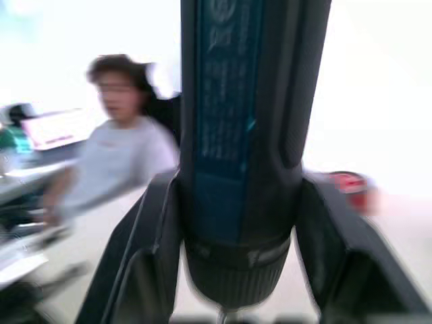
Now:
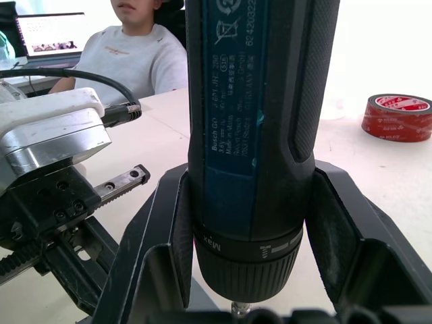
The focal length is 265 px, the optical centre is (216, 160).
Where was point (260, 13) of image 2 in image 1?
on the gripper
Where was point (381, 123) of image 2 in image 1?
hidden
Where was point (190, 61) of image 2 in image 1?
on the gripper
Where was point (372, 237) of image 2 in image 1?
on the gripper
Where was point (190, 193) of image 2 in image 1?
on the gripper
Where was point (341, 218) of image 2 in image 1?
on the gripper
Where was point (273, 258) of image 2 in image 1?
on the gripper
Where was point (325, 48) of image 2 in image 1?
on the gripper
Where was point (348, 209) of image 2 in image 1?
on the gripper
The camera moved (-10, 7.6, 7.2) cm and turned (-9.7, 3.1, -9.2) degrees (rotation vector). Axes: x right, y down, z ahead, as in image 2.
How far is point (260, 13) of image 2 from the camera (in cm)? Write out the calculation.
Match in image 1: it moves with the camera, so can't triangulate
Depth by eye ≈ 5.5 cm
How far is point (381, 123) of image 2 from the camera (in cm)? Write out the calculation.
Match in image 1: hidden, so can't triangulate
Depth by eye ≈ 44.3 cm
